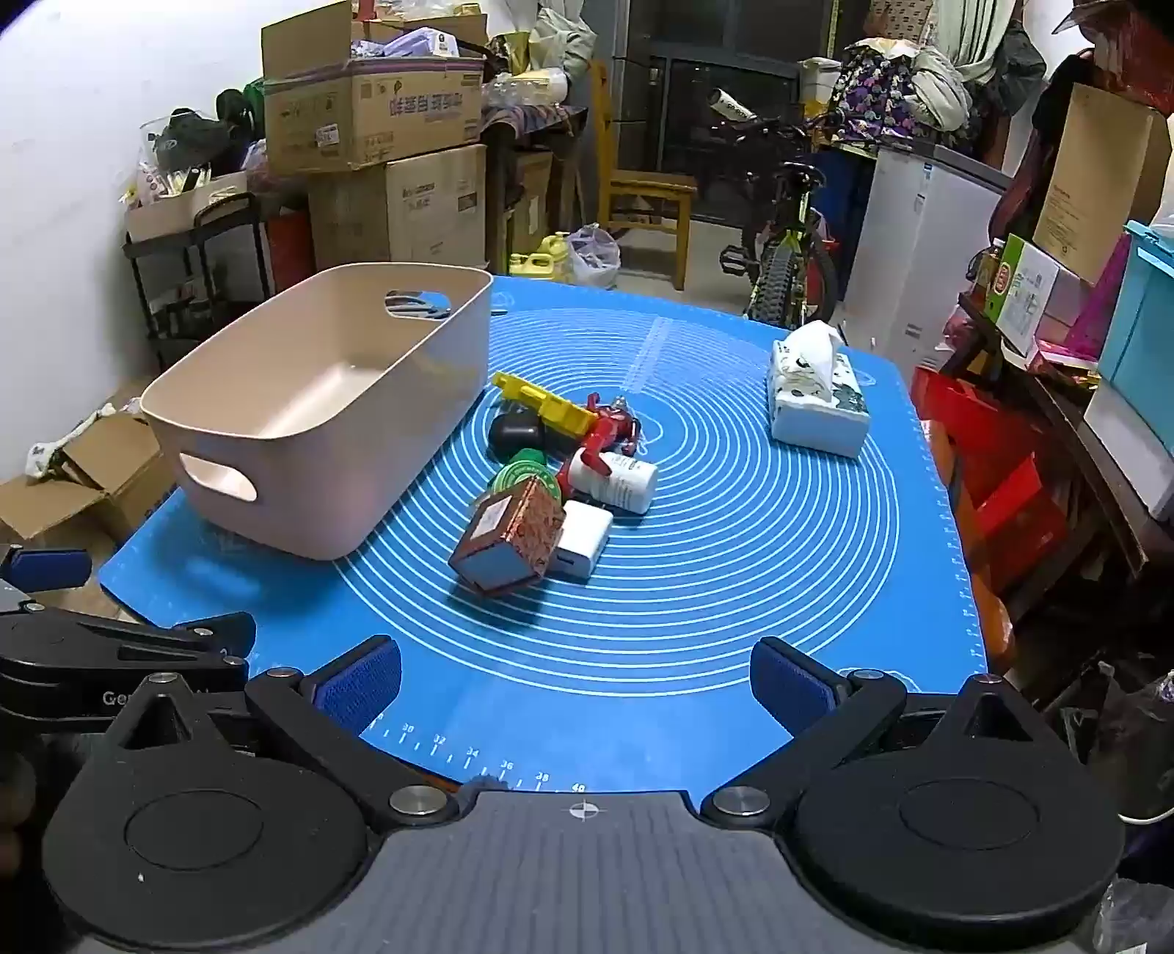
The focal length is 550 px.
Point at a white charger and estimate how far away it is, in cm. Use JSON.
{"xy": [582, 543], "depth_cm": 35.6}
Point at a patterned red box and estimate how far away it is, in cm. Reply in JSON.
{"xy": [513, 534], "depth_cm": 30.9}
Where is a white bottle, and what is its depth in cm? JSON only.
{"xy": [621, 480], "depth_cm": 39.2}
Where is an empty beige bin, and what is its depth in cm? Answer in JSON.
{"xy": [293, 507], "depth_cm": 30.7}
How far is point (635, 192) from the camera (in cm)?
182.0
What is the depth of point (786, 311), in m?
0.921
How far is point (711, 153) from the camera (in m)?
2.605
